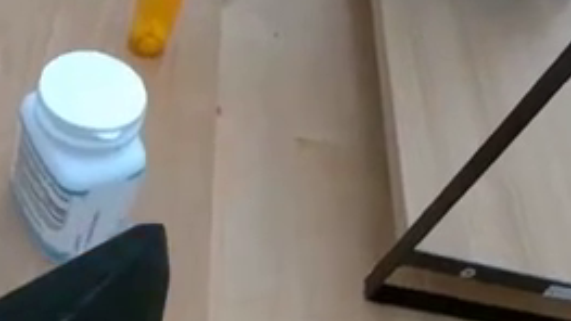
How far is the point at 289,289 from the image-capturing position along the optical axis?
13.27 inches

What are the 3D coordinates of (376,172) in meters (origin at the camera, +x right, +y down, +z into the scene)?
(0.053, 0.007, 0.405)

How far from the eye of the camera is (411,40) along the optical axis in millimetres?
419

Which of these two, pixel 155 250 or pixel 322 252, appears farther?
pixel 322 252

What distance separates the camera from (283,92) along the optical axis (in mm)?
419

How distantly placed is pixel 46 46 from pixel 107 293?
1.047ft

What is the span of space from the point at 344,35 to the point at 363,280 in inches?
7.40

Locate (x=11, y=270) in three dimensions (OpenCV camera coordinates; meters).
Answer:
(-0.112, 0.045, 0.296)

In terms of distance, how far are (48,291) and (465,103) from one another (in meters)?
0.348

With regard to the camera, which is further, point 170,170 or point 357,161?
point 357,161

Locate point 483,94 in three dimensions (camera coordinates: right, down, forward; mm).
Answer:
(118, -39, 411)

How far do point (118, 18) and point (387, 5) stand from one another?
0.535 ft

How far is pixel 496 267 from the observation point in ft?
1.079

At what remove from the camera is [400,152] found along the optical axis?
1.163ft

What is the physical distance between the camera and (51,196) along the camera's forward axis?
273 mm

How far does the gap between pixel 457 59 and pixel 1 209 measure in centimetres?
26.8

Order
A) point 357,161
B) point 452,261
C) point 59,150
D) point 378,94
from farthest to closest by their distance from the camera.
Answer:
point 378,94
point 357,161
point 452,261
point 59,150

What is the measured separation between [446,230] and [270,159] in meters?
0.104

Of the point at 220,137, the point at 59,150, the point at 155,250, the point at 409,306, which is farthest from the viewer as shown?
the point at 220,137

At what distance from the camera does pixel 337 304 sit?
0.341 m

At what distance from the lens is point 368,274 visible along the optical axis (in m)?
0.353

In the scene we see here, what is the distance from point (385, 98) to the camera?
1.269 ft

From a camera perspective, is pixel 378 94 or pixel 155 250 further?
pixel 378 94
